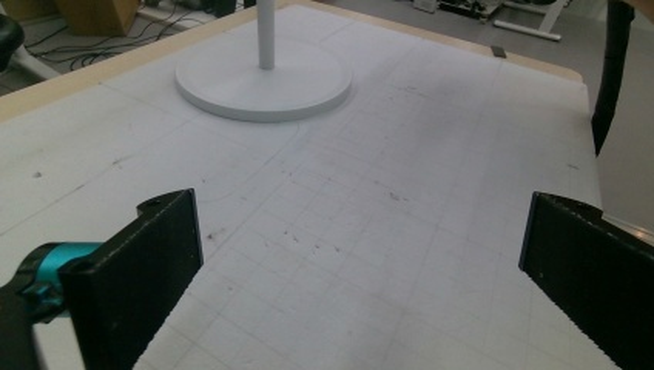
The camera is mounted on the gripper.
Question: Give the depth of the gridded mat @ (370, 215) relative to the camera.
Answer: 264 millimetres

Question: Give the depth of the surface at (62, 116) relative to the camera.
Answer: 319 millimetres

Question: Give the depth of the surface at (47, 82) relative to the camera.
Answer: 360 millimetres

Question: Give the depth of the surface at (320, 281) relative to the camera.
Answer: 218 millimetres

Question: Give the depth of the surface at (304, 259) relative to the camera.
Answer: 228 millimetres

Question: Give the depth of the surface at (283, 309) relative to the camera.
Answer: 202 millimetres

